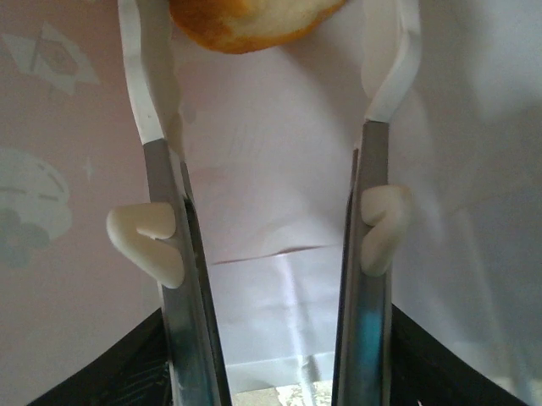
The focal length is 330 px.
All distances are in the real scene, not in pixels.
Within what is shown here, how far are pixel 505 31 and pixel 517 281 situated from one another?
0.098 metres

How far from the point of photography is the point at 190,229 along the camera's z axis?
0.084 metres

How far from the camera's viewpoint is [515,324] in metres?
0.124

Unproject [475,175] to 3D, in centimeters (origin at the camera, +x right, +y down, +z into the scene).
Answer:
(8.3, -1.0, 13.3)

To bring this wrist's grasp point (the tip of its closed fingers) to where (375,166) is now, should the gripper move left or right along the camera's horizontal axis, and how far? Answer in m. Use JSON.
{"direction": "right", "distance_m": 0.025}

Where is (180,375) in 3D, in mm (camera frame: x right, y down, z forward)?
(-19, 37, 70)

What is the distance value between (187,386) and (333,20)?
17.1 cm

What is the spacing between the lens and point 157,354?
0.242 feet

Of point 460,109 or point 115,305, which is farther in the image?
point 115,305

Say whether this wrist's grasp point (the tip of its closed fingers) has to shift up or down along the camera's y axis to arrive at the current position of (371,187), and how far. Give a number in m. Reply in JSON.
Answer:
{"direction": "up", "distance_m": 0.036}

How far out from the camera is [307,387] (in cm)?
16.4

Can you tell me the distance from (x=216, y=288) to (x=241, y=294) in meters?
0.018

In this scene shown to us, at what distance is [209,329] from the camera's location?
0.245 ft

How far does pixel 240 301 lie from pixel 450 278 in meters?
0.107

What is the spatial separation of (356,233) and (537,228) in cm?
9.1

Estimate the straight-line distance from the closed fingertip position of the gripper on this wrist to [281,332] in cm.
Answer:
8.5

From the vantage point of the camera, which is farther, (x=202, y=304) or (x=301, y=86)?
(x=301, y=86)

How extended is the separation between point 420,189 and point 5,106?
10.68 inches

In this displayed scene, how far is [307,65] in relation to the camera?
0.568 ft

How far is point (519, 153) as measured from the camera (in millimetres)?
126

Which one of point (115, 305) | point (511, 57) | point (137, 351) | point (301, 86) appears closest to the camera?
point (137, 351)

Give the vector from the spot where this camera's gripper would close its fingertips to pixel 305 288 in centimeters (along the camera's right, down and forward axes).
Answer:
(1.6, 1.1, 7.2)

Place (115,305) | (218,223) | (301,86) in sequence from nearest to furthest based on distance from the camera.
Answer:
(301,86), (218,223), (115,305)

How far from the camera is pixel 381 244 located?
0.239ft

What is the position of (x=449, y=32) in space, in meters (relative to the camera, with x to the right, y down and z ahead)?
(0.076, -0.072, 0.140)

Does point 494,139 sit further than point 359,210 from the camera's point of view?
Yes

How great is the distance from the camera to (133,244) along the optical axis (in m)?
0.072
